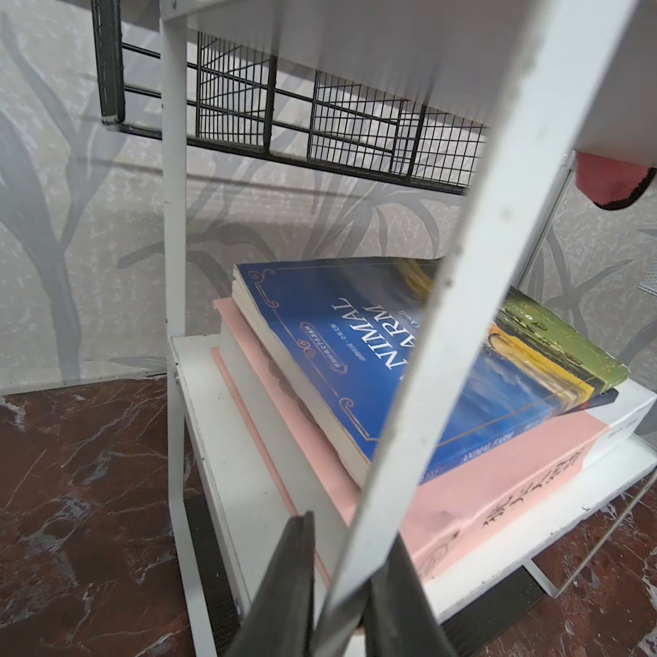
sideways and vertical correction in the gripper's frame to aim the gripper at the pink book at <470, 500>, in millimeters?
Right 52 millimeters, then down 35 millimeters

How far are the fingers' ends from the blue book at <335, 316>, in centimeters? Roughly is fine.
About 12 centimeters

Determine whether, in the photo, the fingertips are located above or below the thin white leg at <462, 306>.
Below

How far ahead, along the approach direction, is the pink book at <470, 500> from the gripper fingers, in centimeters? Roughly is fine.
About 4 centimeters

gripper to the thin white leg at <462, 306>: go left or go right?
Right

